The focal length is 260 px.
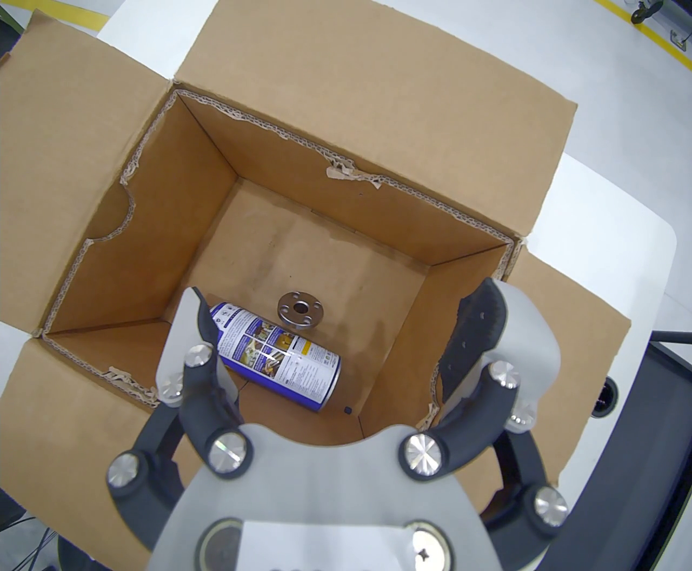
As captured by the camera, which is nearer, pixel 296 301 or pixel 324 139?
pixel 324 139

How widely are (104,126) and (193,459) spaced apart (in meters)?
0.252

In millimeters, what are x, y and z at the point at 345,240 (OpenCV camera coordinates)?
(11, -49, 346)

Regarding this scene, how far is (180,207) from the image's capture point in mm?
272

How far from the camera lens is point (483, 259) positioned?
0.220 meters

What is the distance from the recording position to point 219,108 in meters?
0.199

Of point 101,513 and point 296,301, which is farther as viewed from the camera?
point 296,301

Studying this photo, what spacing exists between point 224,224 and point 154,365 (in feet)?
0.625

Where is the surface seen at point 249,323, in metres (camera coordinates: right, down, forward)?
(-0.096, 0.051, 0.283)

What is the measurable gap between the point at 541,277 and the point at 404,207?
121 mm

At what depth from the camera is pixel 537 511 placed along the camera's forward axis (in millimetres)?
59

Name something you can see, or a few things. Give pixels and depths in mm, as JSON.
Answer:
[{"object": "round metal flange", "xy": [299, 310], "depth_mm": 325}]

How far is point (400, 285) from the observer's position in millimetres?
343

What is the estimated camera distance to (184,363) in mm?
85

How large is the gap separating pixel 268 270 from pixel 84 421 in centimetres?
22.1

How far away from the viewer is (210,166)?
11.19 inches

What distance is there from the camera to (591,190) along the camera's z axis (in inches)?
14.31

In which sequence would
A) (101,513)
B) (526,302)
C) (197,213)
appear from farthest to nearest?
(197,213) → (101,513) → (526,302)
